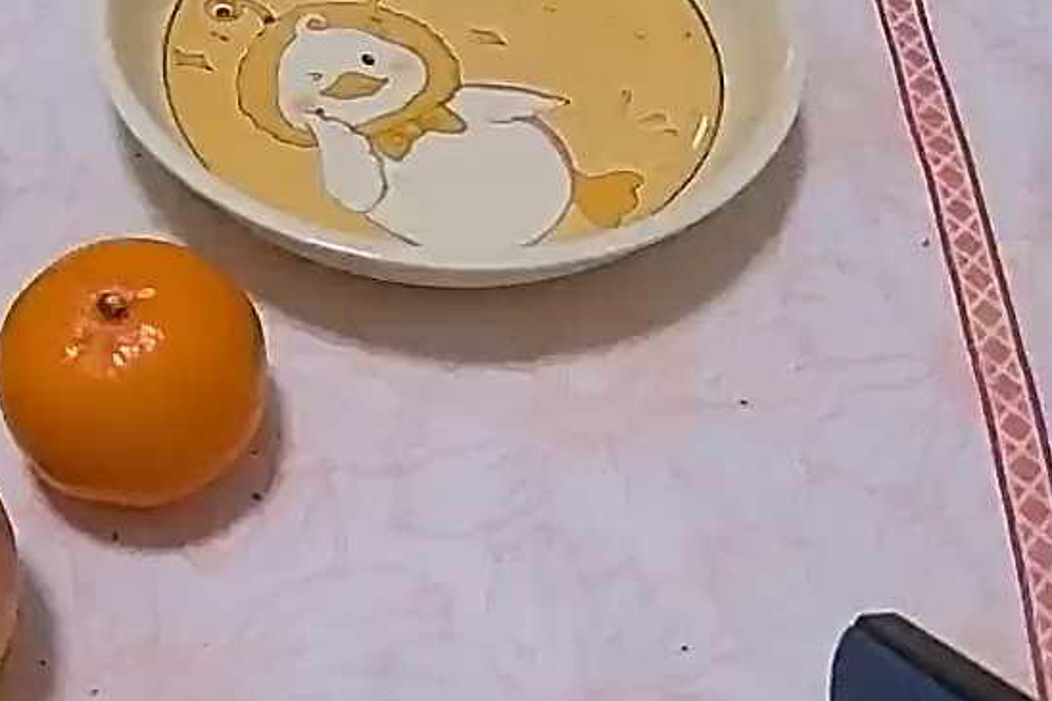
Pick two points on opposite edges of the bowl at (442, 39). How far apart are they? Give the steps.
Actual span ~ 19.3 cm
Edge pixels: (98, 37), (795, 37)
Span in the image = 795 - 98 = 697 px
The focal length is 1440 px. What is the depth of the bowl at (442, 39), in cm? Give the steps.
Distance = focal length * actual span / span in the image = 1440 * 19.3 / 697 = 39.9 cm
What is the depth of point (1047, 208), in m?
0.387
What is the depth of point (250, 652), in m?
0.306
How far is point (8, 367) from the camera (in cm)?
30.9
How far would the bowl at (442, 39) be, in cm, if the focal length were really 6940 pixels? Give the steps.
Distance = focal length * actual span / span in the image = 6940 * 19.3 / 697 = 192.2 cm
